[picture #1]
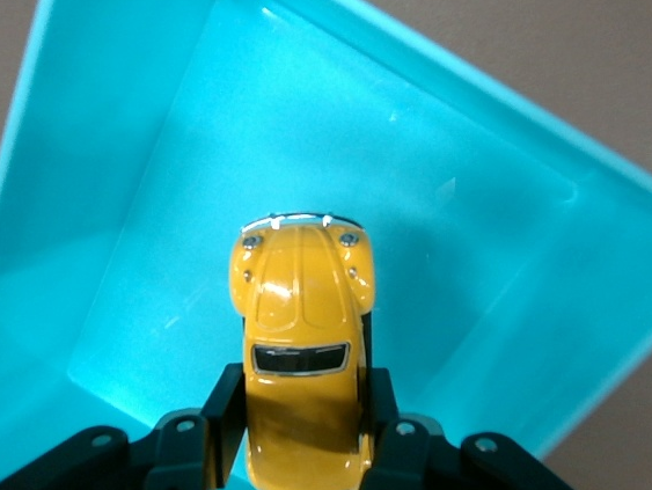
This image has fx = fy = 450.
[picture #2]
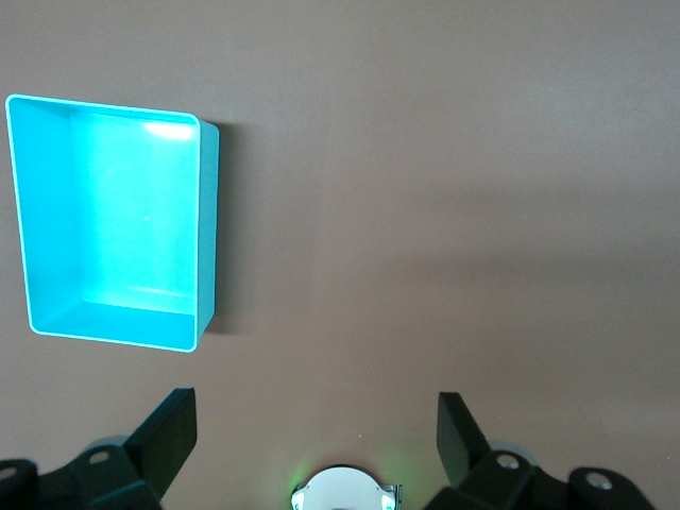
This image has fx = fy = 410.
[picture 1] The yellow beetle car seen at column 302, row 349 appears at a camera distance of 14 centimeters.
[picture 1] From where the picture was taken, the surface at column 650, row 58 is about 21 centimeters away.
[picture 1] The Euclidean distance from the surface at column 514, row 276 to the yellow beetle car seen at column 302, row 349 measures 17 centimeters.
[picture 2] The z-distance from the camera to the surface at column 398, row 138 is 59 centimeters.
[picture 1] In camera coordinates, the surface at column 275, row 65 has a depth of 24 centimeters.
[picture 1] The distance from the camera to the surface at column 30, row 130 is 18 centimeters.
